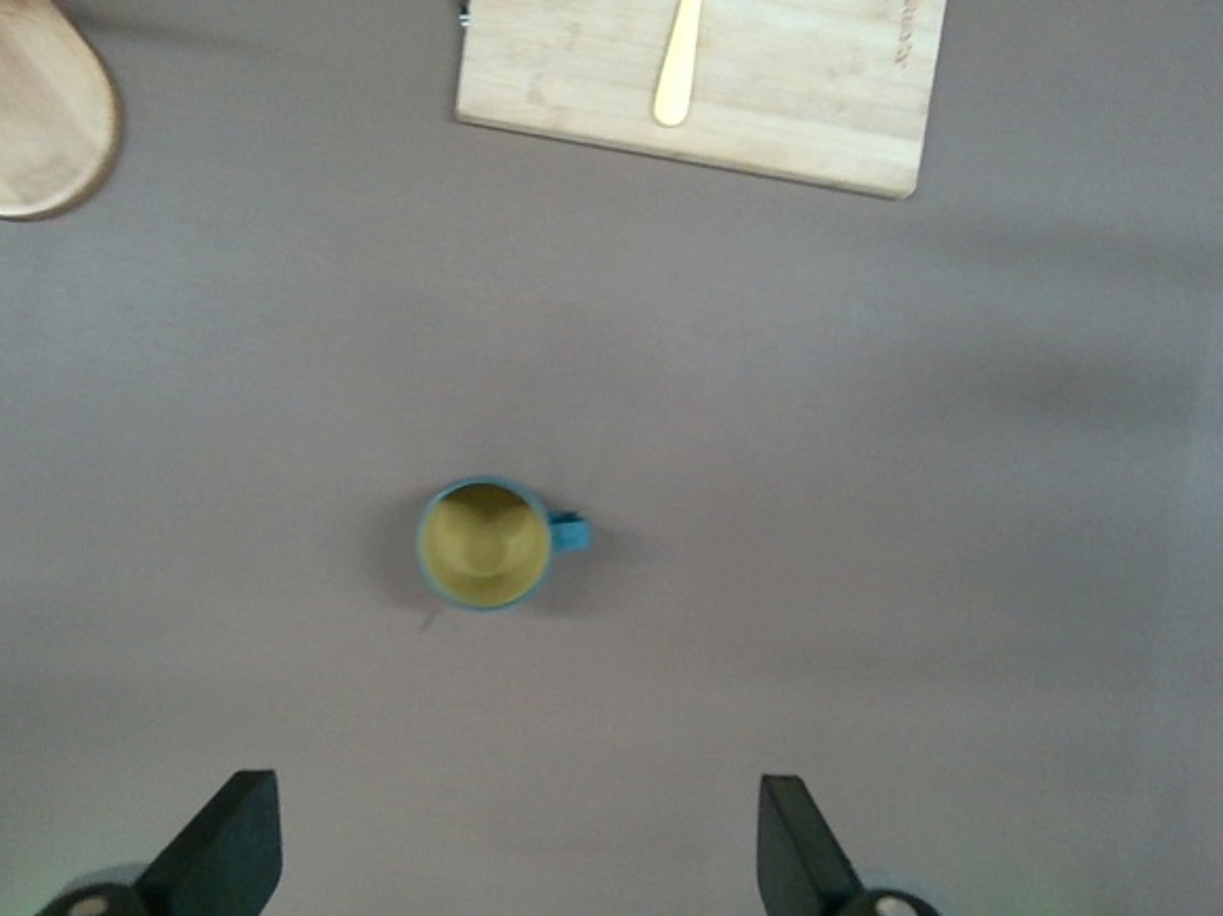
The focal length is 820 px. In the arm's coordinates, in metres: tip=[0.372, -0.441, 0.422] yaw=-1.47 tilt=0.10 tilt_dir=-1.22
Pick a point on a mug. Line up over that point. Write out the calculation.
Mug: at (490, 540)
Spot straight below the gripper: (500, 574)
Error right in the image ≈ -0.006 m
Error up in the image ≈ 0.021 m
Image right, in the arm's axes = (cos(yaw), sin(yaw)) = (cos(-1.47), sin(-1.47)) = (0.101, -0.995)
Image up, in the arm's axes = (-sin(yaw), cos(yaw)) = (0.995, 0.101)
Move = error right × image right + error up × image up = -0.006 × (0.101, -0.995) + 0.021 × (0.995, 0.101) = (0.020, 0.008) m
Target = tip + move = (0.372, -0.441) + (0.020, 0.008) = (0.392, -0.433) m
Length of the move = √(0.020² + 0.008²) = 0.022 m
Lined up to begin with (within 0.02 m)? 0.022 ≥ 0.02, so no
